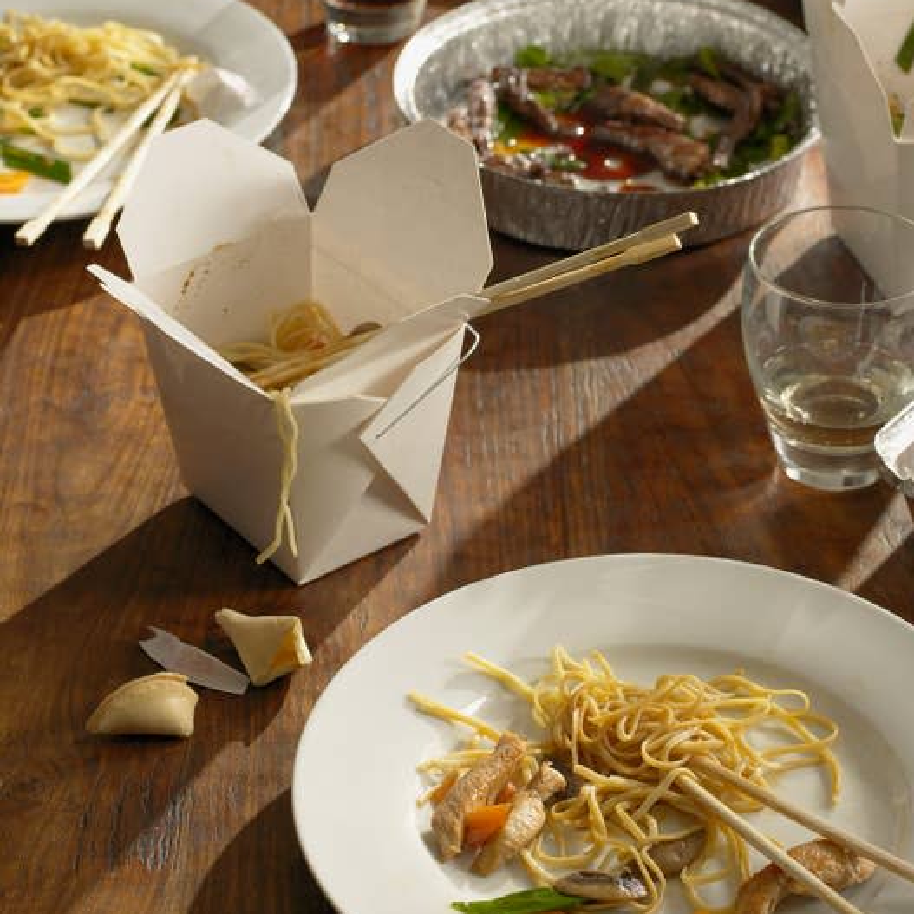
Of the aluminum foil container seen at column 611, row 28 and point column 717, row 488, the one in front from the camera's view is point column 717, row 488.
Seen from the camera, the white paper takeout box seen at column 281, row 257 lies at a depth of 4 ft.
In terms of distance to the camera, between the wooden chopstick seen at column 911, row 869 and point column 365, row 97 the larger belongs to point column 365, row 97.
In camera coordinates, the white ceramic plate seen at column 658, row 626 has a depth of 4 ft.
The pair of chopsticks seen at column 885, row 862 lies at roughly 3 ft from the camera.
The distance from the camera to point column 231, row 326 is 4 ft.
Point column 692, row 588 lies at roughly 4 ft from the camera.
